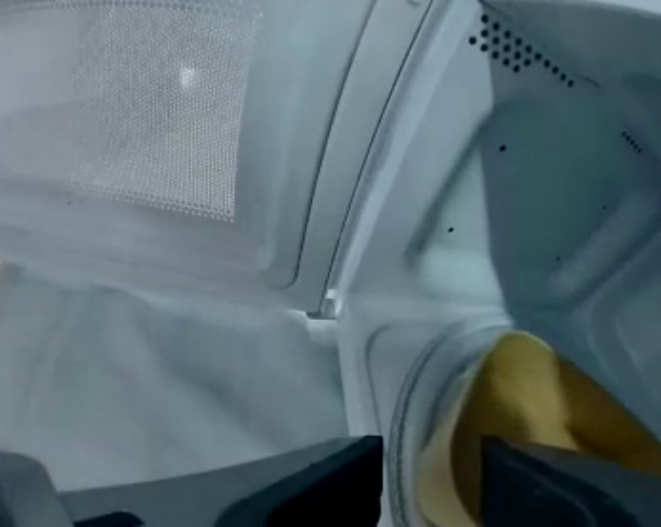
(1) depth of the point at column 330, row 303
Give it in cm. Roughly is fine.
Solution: 22
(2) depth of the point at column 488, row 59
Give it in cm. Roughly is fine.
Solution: 10
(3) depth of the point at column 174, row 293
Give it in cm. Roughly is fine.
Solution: 22
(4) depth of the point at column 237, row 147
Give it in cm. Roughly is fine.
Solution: 15
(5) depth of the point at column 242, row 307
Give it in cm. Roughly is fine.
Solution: 23
